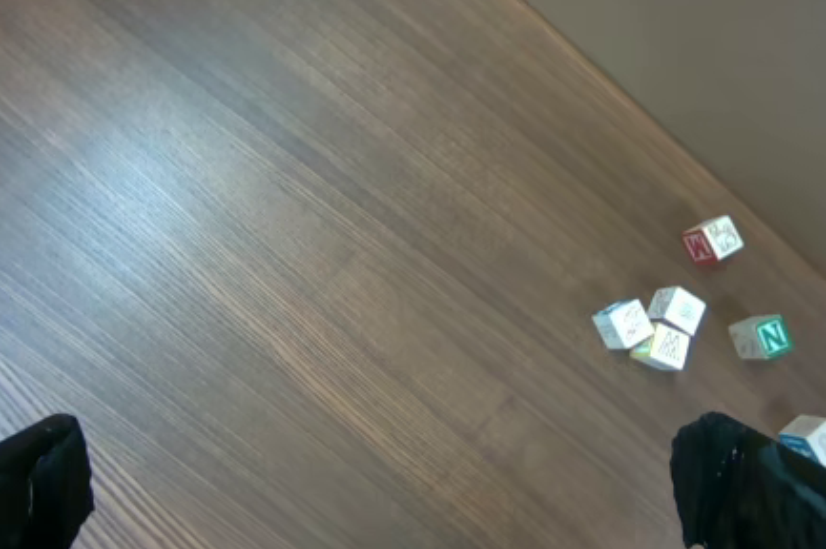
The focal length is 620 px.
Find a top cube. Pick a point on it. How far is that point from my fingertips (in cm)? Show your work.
Where the fingertips would meet: at (387, 447), depth ≈ 9.5 cm
Top cube: at (710, 239), depth ≈ 52.6 cm
Forward = object depth − fingertip depth = 52.6 − 9.5 = 43.1 cm
Right of the fingertips ≈ 27.1 cm
Down from the fingertips ≈ -2.5 cm
Distance = √(forward² + right² + down²) = √(43.1² + 27.1² + (-2.5)²) = 51.0 cm
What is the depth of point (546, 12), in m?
0.571
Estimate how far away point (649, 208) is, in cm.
55.4
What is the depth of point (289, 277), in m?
0.474
